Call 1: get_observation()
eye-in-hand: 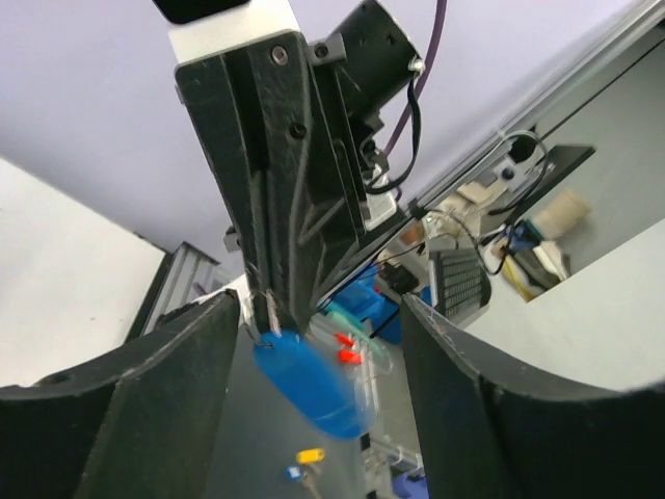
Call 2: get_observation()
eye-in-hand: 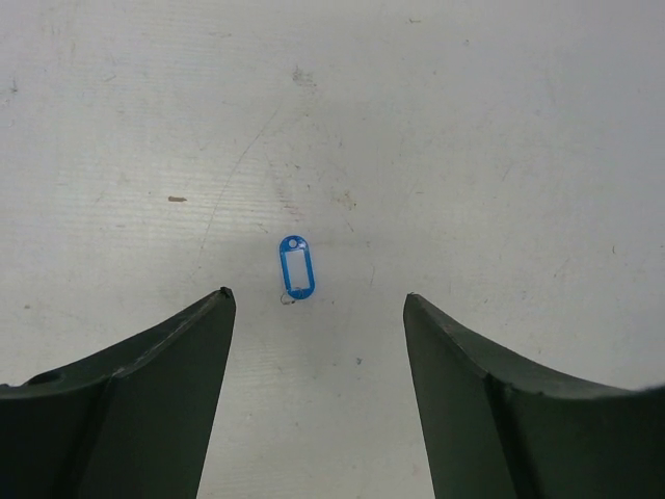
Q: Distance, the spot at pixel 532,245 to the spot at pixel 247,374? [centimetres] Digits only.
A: 26.2
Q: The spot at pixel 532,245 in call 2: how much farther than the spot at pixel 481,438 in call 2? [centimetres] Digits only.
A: 28.0
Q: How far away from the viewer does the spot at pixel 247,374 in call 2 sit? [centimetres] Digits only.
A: 30.8
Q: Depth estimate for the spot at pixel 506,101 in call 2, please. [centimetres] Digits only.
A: 34.1
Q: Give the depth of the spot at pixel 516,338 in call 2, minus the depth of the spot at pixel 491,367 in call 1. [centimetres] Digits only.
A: 27.3
